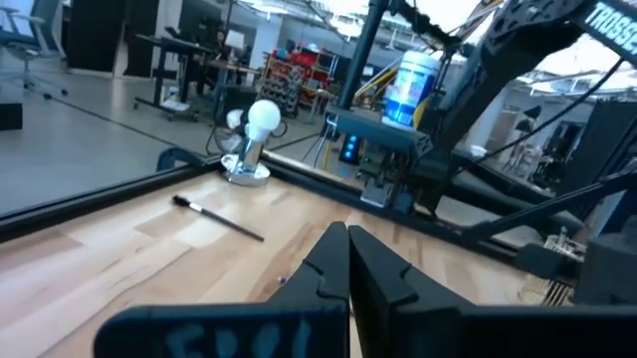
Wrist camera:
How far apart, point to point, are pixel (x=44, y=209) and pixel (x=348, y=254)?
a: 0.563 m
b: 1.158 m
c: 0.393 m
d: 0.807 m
c
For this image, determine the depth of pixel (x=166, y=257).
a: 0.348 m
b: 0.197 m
a
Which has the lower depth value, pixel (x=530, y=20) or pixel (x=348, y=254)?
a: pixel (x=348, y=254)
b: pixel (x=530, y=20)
a
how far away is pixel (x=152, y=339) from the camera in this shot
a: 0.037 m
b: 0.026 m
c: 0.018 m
a
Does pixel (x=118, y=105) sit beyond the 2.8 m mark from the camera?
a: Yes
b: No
a
